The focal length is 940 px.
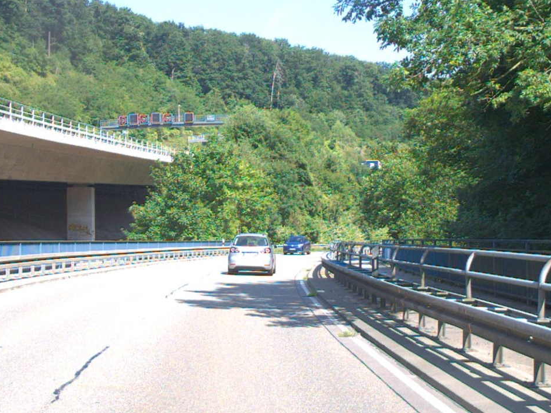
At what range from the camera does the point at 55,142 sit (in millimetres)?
63165

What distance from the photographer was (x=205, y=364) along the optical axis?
434 inches

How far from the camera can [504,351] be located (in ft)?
34.4

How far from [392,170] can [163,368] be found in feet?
125

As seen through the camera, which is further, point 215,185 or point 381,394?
point 215,185

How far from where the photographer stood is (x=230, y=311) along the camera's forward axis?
1879 cm

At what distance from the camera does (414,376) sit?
10485 mm

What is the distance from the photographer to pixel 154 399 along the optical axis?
27.9 ft

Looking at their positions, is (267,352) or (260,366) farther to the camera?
(267,352)

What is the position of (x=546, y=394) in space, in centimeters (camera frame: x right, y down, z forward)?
(250, 166, 886)

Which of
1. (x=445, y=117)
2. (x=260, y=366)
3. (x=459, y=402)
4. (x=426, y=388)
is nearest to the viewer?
(x=459, y=402)

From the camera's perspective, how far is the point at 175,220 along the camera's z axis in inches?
2626

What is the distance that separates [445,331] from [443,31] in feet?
13.2

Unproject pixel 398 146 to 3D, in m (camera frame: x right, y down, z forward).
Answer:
(7.32, -3.45, 57.08)

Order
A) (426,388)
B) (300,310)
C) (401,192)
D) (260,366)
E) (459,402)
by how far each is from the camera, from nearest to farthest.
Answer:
1. (459,402)
2. (426,388)
3. (260,366)
4. (300,310)
5. (401,192)

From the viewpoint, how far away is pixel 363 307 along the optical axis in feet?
64.3

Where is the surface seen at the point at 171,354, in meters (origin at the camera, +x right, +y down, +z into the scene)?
(-1.30, 1.76, 11.72)

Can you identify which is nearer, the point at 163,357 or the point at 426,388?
the point at 426,388

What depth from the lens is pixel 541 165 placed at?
892 inches

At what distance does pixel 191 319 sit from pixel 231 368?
5.99 meters

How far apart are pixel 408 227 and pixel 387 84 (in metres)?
32.9

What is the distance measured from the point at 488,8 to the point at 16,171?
58.8 meters

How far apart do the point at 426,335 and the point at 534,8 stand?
4.67 meters
